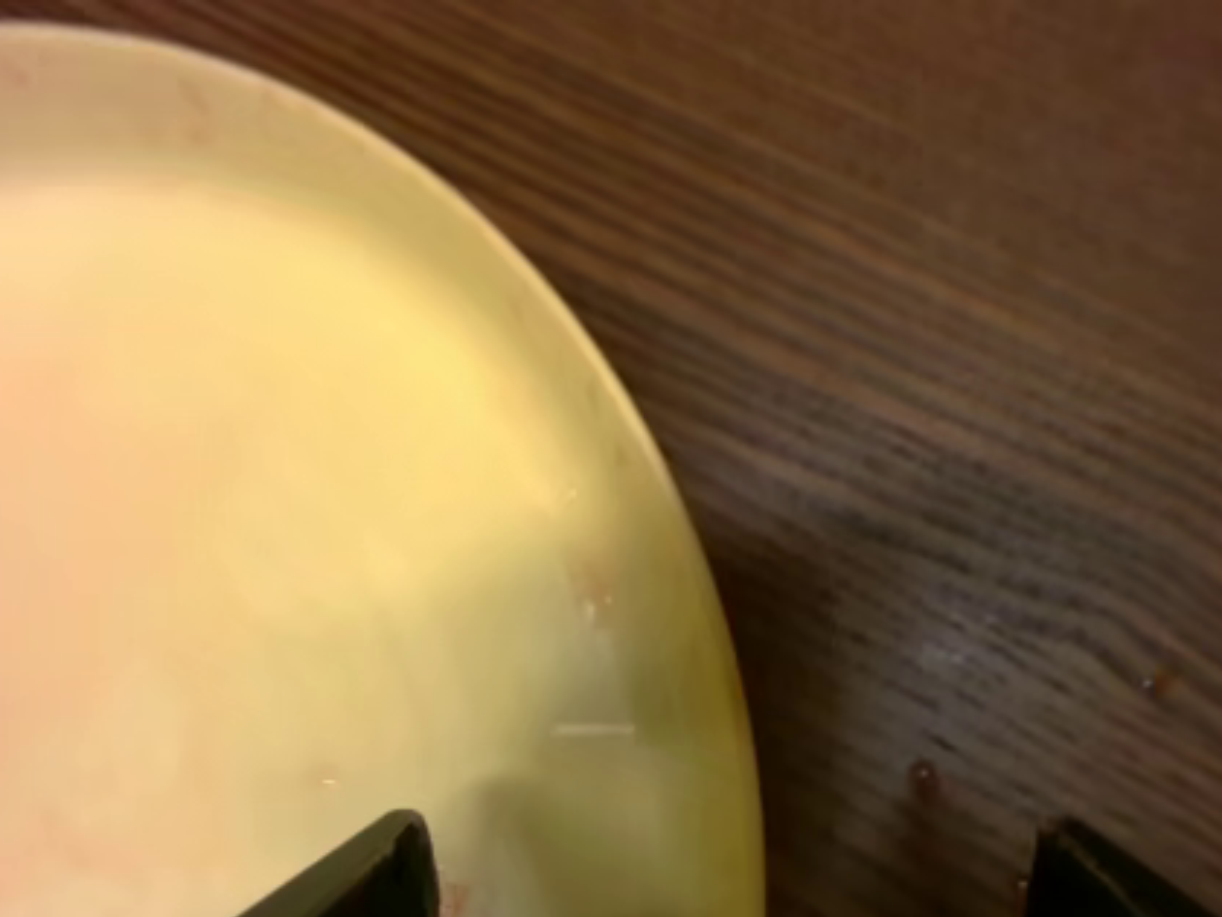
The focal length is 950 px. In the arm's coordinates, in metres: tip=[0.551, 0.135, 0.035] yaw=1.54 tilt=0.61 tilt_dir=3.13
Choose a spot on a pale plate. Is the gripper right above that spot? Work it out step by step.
Pale plate: at (260, 554)
Going straight down, the gripper lands at: (731, 818)
Offset right in the picture ≈ -0.066 m
Offset up in the picture ≈ 0.035 m
Picture right, in the arm's axes = (cos(yaw), sin(yaw)) = (cos(1.54), sin(1.54)) = (0.031, 1.000)
Picture up, in the arm's axes = (-sin(yaw), cos(yaw)) = (-1.000, 0.031)
Move = offset right · picture right + offset up · picture up = -0.066 · (0.031, 1.000) + 0.035 · (-1.000, 0.031) = (-0.037, -0.065) m
New position = tip + move = (0.551, 0.135) + (-0.037, -0.065) = (0.514, 0.070) m
Distance to move = √((-0.037)² + (-0.065)²) = 0.075 m
Lined up (within 0.02 m)? 0.075 ≥ 0.02, so no
